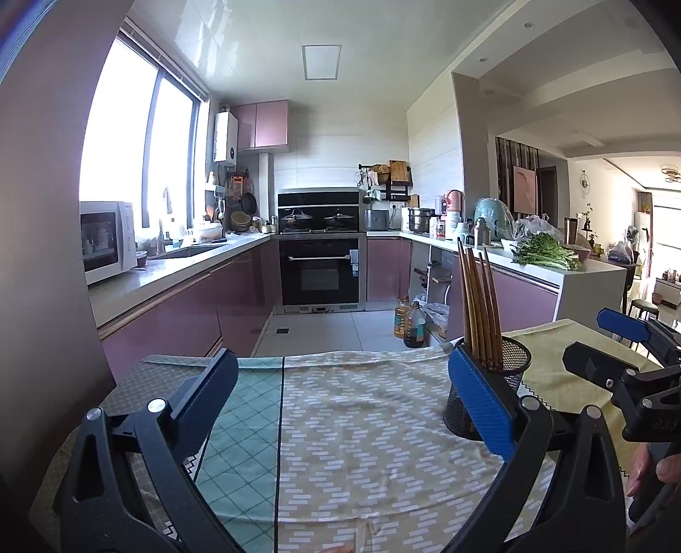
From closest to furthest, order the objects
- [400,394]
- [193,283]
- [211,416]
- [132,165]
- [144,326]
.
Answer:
[211,416], [400,394], [144,326], [193,283], [132,165]

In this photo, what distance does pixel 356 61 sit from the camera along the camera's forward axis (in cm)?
162.6

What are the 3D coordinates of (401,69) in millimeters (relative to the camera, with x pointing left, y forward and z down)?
(-507, 1725, -1791)

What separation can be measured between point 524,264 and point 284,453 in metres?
0.969

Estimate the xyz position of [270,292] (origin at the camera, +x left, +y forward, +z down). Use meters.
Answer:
(0.697, 2.442, 0.164)

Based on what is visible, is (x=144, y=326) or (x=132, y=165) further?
(x=132, y=165)

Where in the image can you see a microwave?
(106, 240)

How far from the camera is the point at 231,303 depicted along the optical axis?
51.32 inches

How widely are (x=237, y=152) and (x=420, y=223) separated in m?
2.012

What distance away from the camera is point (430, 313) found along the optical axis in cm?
176.6

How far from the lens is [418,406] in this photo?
0.956 feet

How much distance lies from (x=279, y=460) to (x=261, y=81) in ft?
8.767

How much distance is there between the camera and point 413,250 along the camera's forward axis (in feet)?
7.256

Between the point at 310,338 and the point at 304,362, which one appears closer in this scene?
the point at 304,362

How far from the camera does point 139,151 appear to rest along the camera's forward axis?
1172 mm

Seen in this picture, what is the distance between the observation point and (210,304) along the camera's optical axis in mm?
1029

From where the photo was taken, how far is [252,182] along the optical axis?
2.715 metres

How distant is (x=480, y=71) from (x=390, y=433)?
7.808 ft
